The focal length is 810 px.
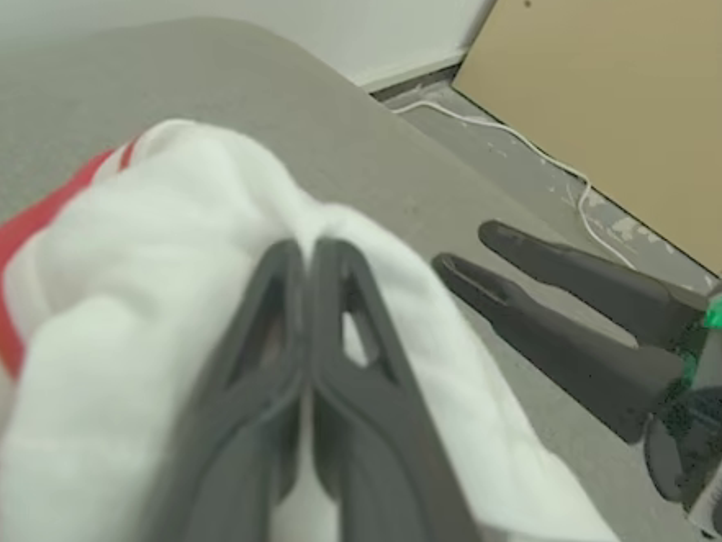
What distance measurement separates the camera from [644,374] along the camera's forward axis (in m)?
0.253

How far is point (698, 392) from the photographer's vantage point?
245mm

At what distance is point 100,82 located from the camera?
49.5cm

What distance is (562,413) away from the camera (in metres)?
0.461

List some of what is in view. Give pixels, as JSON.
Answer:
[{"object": "white cloth", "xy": [133, 302]}]

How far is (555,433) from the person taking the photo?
44.4 centimetres

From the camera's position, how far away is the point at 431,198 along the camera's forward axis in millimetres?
557
